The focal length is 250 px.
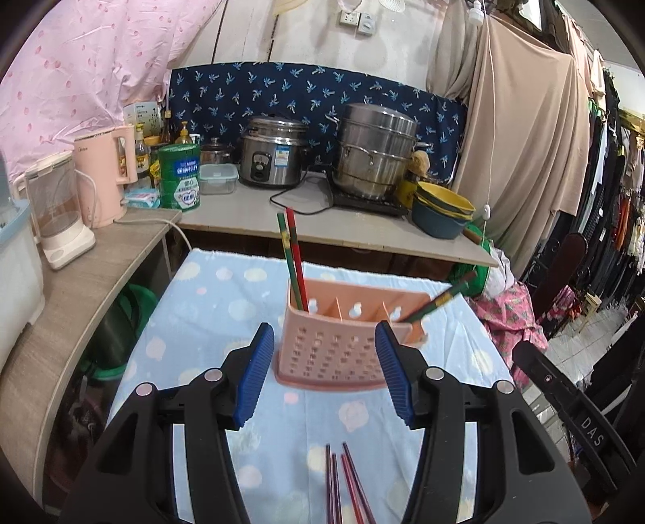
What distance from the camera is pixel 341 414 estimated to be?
0.287 meters

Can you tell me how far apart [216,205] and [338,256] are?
0.411 metres

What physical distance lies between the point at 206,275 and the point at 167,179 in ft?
1.093

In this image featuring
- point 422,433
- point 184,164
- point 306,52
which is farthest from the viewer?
point 306,52

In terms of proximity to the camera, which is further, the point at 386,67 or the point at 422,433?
the point at 386,67

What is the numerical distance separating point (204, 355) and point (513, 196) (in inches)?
57.61

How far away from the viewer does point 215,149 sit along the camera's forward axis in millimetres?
894

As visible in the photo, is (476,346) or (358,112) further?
(358,112)

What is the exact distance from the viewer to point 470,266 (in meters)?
0.903

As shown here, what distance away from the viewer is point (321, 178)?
112.6 centimetres

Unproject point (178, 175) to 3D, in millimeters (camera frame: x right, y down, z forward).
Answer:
(-388, -230, 556)

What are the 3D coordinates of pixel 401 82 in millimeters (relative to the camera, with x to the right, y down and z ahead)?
(397, -909, 974)

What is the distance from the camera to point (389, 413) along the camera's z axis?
294mm

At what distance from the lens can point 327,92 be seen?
2.960ft

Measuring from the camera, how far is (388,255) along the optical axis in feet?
2.749

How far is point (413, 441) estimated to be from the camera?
10.14 inches

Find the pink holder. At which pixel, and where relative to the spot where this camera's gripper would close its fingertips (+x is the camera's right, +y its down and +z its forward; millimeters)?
(343, 351), offset (23, 67, 137)

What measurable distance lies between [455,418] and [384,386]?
0.319 m
